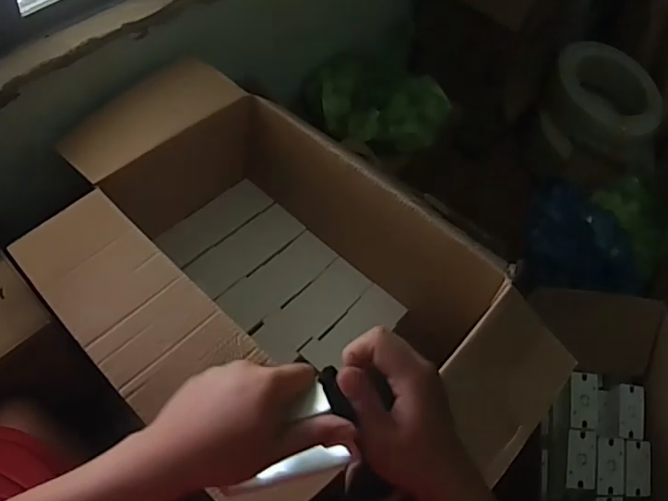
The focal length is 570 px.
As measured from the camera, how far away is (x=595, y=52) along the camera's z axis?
5.122 feet

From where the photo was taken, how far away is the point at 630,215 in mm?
1168

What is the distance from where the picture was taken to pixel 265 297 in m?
0.864

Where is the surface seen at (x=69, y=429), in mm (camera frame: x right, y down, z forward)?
(-308, 230, 616)

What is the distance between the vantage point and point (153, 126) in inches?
31.05

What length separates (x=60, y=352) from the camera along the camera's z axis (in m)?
0.669

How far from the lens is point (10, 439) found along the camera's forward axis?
1.856 feet

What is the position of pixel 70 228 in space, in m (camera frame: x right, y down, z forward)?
(-0.327, -0.023, 0.657)

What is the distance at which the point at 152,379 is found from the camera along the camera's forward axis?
0.570 meters

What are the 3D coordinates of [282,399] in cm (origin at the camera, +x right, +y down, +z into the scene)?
(-3.2, 10.2, 37.9)

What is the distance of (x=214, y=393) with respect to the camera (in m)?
0.373

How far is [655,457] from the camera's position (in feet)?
2.818
